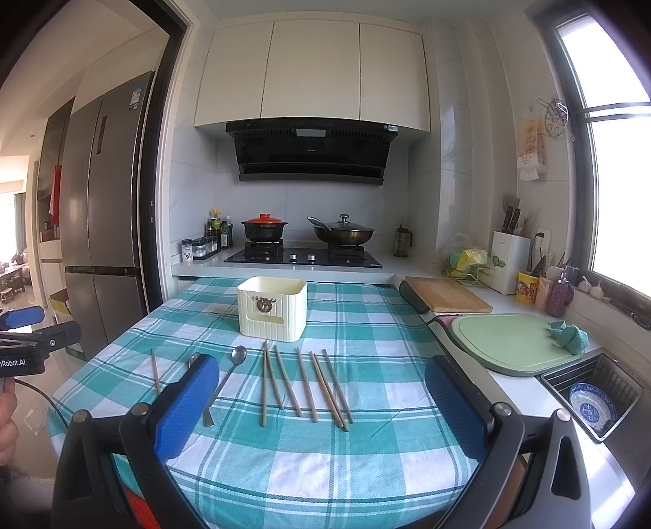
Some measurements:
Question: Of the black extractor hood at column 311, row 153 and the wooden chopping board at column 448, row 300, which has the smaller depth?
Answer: the wooden chopping board

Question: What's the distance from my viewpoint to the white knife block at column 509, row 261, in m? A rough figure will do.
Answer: approx. 0.79 m

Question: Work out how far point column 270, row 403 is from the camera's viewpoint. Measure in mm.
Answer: approx. 392 mm

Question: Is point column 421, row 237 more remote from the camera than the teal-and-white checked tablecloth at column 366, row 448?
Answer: yep

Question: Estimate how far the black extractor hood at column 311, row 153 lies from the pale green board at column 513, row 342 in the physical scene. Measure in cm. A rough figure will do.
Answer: approx. 131 cm

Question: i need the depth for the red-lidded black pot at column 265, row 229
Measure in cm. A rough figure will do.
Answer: approx. 124 cm

